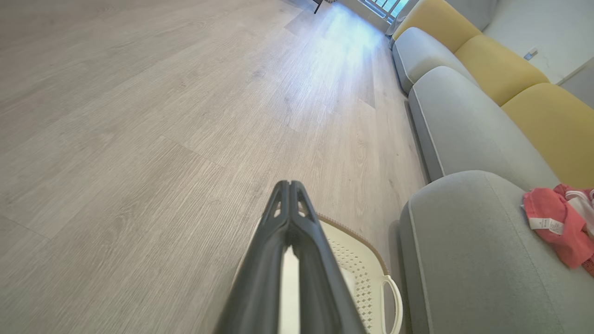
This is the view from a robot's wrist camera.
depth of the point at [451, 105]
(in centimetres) 116.1 centimetres.
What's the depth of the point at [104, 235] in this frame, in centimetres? 40.9 centimetres.
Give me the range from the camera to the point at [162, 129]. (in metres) 0.606 metres.
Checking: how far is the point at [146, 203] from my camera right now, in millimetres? 477 millimetres.
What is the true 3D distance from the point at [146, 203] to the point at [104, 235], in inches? 3.6 inches.
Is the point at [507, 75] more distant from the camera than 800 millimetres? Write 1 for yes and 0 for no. 1
